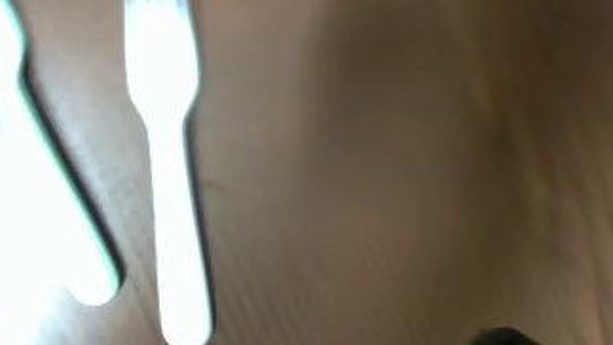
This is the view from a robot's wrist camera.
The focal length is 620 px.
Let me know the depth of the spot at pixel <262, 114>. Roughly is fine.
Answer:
11 in.
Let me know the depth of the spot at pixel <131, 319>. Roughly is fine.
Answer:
11 in.
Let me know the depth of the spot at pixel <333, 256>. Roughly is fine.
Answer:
11 in.
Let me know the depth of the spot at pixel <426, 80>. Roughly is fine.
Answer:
11 in.
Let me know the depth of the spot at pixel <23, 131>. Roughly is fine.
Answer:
10 in.
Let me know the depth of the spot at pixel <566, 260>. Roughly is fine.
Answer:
12 in.
